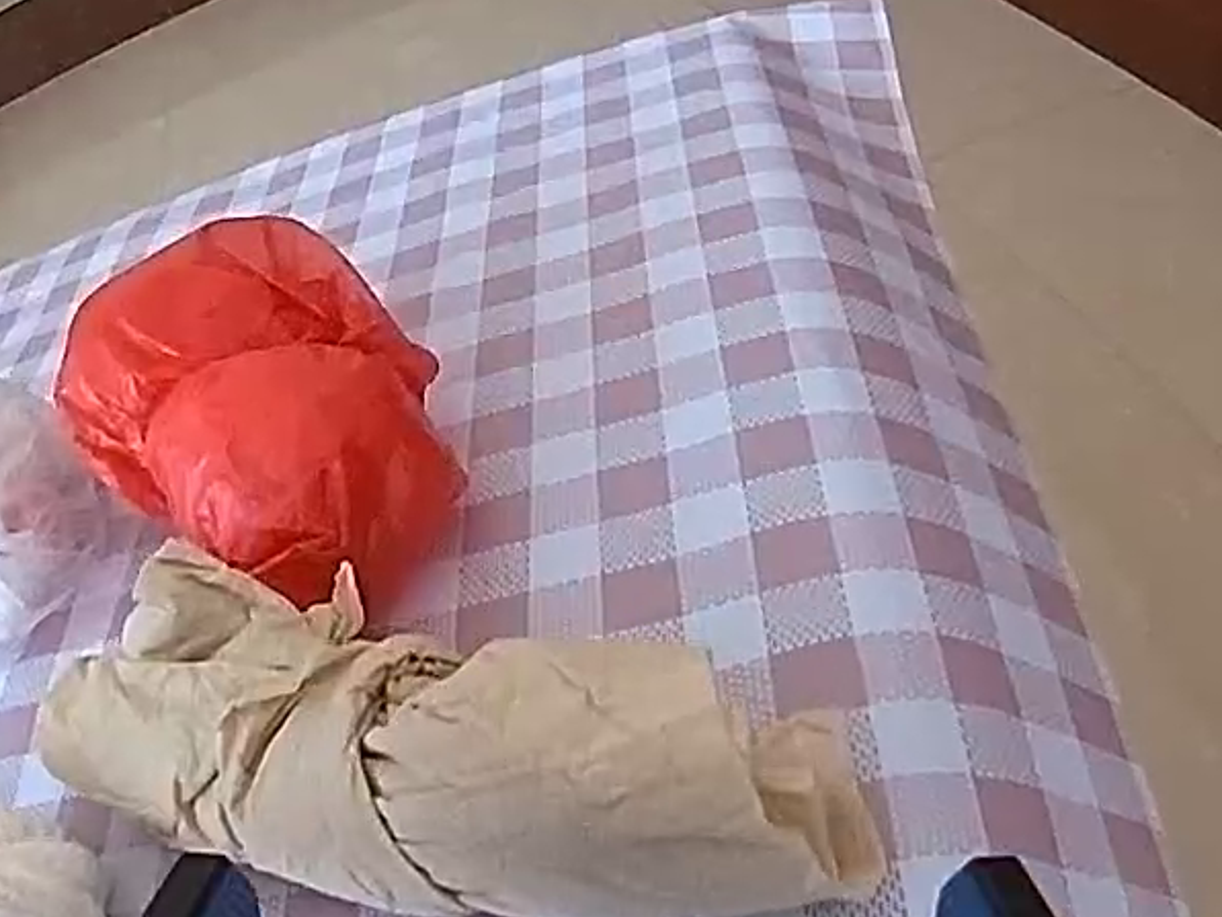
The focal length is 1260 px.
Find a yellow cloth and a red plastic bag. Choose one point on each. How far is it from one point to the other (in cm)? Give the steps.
Yellow cloth: pixel (400, 776), depth ≈ 17.2 cm
Red plastic bag: pixel (230, 378), depth ≈ 23.9 cm
Difference across the image ≈ 7.9 cm
Depth difference = 23.9 - 17.2 = 6.7 cm
Distance = √(difference across the image² + depth difference²) = √(7.9² + 6.7²) = 10.4 cm
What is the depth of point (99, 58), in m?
2.336
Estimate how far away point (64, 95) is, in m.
2.230
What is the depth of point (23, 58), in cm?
229.6
